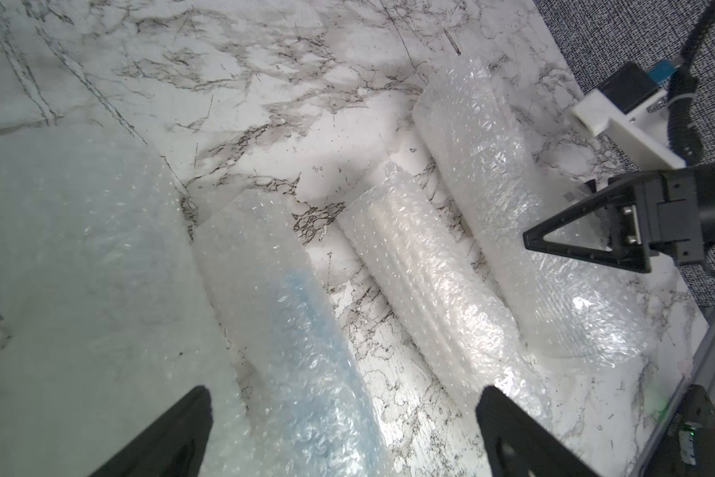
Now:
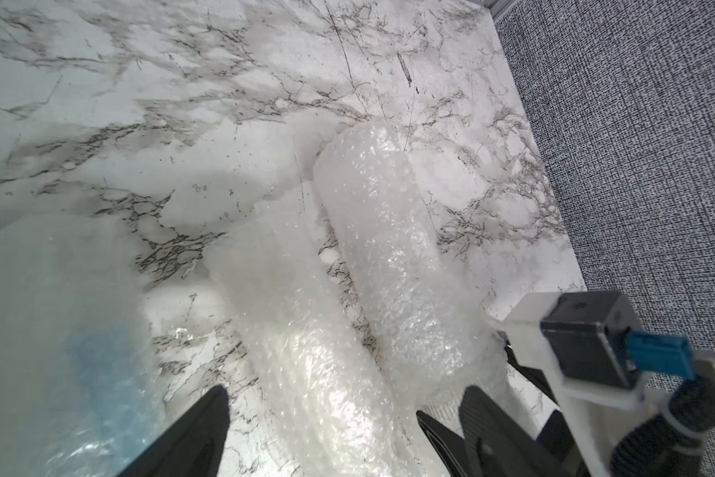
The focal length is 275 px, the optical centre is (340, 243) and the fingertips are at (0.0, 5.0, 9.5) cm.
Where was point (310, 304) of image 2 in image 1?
[439, 240]
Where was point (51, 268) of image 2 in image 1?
[260, 229]
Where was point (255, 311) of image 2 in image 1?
[396, 251]
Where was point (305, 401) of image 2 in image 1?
[446, 316]
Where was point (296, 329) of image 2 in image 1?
[432, 259]
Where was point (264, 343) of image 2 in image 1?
[405, 276]
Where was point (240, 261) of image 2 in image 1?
[378, 213]
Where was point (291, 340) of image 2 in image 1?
[429, 268]
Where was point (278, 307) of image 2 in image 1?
[415, 244]
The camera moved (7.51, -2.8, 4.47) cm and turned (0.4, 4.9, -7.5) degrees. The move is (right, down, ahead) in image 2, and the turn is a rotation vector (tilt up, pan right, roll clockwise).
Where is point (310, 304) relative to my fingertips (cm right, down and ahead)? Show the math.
In image 1: (439, 240)
Lens distortion: small
With the camera's turn undone = (439, 240) rotated by (-0.4, -4.9, 7.5) degrees = (413, 253)
Parallax in x = 413 - 310 = 103 px
Pixels from centre = 413 - 340 = 73 px
Depth = (focal length * move right - pixels from centre * move ahead) / parallax = (275 * 7.51 - 73 * 4.47) / 103 = (2065.25 - 326.31) / 103 = 1738.94 / 103 = 16.9 cm
Right of the camera: about -1.8 cm
Down from the camera: about 3.5 cm
From the fingertips = (right, down, depth) - fingertips = (-1.8, 3.5, 16.9) - (0.0, 5.0, 9.5) = (-1.8, -1.5, 7.4) cm
Would closing now pinch that exact spot? no
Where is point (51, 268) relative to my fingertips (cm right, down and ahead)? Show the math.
In image 1: (260, 229)
Lens distortion: small
With the camera's turn undone = (260, 229) rotated by (-0.4, -4.9, 7.5) degrees = (236, 218)
Parallax in x = 236 - 51 = 185 px
Pixels from centre = 236 - 340 = -104 px
Depth = (focal length * move right - pixels from centre * move ahead) / parallax = (275 * 7.51 - (-104) * 4.47) / 185 = (2065.25 - (-464.88)) / 185 = 2530.13 / 185 = 13.7 cm
Right of the camera = (x - centre x) * depth / focal length = (51 - 340) * 13.7 / 275 = -14.4 cm
Down from the camera = (y - centre y) * depth / focal length = (268 - 243) * 13.7 / 275 = 1.2 cm
From the fingertips = (right, down, depth) - fingertips = (-14.4, 1.2, 13.7) - (0.0, 5.0, 9.5) = (-14.4, -3.8, 4.2) cm
Would closing now pinch that exact spot? no
